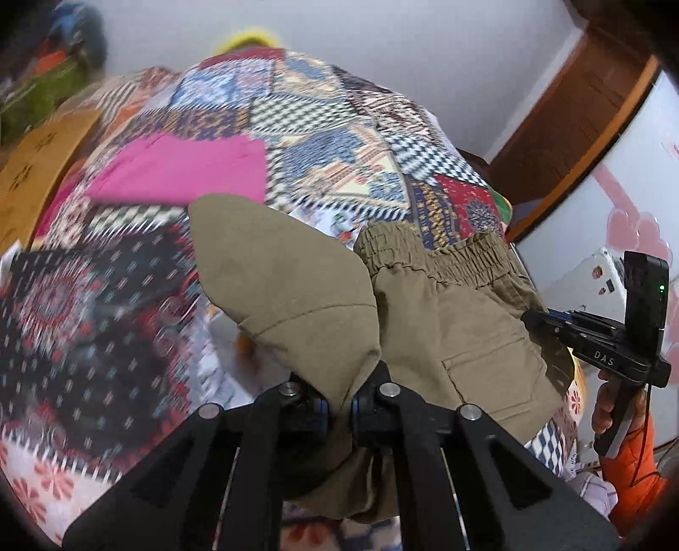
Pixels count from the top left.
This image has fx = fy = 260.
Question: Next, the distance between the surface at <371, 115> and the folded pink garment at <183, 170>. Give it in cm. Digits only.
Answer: 38.0

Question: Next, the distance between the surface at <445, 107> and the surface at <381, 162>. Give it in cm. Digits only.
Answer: 176.1

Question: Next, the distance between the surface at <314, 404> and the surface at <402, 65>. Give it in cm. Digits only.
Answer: 179.0

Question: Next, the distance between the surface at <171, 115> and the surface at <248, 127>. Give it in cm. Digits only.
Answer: 16.5

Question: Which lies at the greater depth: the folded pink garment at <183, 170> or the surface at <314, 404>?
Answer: folded pink garment at <183, 170>

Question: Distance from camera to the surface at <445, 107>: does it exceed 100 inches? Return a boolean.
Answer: false

